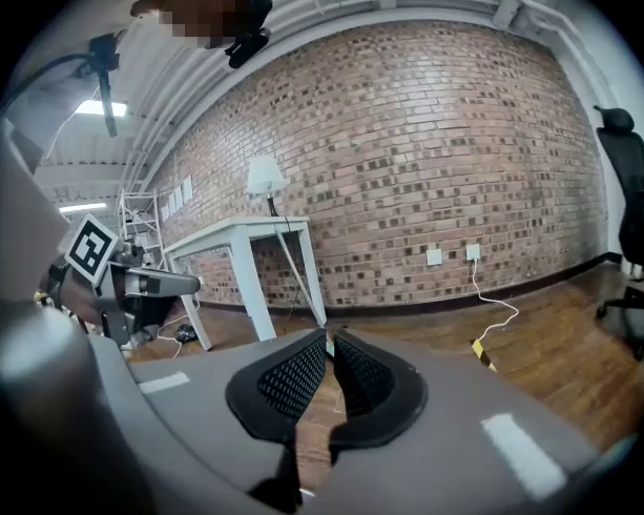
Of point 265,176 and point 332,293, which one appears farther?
point 332,293

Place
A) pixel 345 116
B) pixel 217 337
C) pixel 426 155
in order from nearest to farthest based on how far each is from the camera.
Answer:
1. pixel 426 155
2. pixel 345 116
3. pixel 217 337

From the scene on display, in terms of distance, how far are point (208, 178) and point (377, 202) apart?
1.631 meters

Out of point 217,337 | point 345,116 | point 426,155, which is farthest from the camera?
point 217,337

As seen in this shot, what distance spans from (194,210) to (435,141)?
7.469 ft

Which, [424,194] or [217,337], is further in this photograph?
[217,337]

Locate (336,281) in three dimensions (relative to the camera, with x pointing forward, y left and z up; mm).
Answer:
(1070, -100, -163)

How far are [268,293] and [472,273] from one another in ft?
4.970

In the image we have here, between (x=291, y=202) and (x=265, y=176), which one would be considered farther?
(x=291, y=202)

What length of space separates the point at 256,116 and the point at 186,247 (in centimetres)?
118.8

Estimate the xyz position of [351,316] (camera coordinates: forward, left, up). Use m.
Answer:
(1.081, -0.207, -0.426)

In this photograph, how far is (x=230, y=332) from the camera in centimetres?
114.9

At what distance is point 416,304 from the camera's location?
901mm

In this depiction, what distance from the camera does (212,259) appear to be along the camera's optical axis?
5.000ft

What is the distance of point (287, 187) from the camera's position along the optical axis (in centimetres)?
104.7

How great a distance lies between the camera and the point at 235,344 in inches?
38.99

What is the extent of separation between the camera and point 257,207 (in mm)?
1169

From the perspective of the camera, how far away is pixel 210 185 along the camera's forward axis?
1.327 meters

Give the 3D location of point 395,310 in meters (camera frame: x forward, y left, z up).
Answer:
(0.959, -0.484, -0.356)

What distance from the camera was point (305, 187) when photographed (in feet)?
3.284

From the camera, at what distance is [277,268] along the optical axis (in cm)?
122.1

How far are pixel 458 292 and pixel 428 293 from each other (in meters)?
0.206

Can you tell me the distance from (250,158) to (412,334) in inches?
66.37
